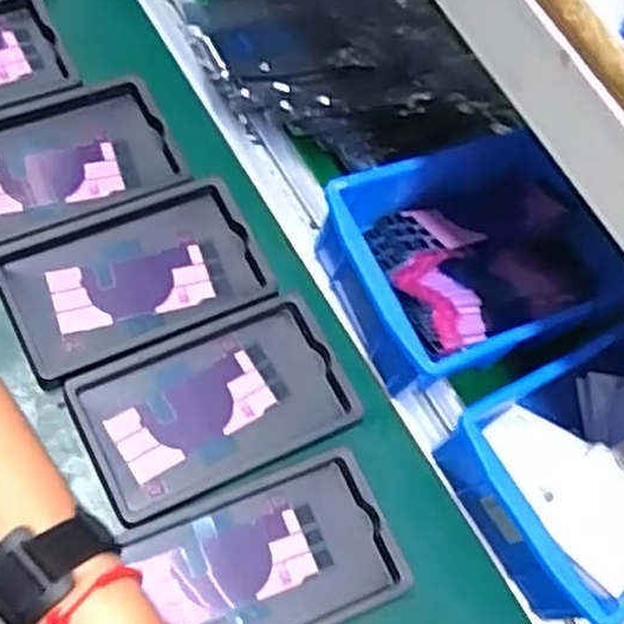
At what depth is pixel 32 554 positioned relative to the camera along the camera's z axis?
0.301 metres

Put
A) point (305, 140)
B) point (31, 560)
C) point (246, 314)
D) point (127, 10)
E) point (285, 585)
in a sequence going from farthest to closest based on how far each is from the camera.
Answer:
1. point (127, 10)
2. point (305, 140)
3. point (246, 314)
4. point (285, 585)
5. point (31, 560)

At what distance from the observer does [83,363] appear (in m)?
0.440

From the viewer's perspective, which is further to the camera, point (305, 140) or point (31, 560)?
point (305, 140)

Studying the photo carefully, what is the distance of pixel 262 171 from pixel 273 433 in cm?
19.6

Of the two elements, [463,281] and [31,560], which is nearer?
[31,560]

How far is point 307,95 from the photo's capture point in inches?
21.70

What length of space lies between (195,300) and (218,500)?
0.128 m

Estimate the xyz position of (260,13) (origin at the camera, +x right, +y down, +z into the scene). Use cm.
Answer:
(-3.9, -21.1, 58.8)

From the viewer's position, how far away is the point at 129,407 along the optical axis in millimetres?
449

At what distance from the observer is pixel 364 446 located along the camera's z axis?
47.4 centimetres

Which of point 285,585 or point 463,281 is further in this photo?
point 463,281

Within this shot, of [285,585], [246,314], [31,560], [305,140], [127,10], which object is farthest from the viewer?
[127,10]

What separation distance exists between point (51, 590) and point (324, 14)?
46.2 cm

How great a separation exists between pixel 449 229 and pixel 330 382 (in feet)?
0.430

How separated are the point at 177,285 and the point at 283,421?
0.109 meters

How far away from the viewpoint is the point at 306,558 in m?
0.440

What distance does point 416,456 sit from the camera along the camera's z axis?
1.600 ft

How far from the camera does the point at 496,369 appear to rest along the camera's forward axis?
517 millimetres

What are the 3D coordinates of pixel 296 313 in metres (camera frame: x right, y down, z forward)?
(-0.011, 0.002, 0.492)

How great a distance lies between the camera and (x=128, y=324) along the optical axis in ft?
1.527

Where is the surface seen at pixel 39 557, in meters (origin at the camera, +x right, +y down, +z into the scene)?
(-0.112, 0.101, 0.301)

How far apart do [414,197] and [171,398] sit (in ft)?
0.676
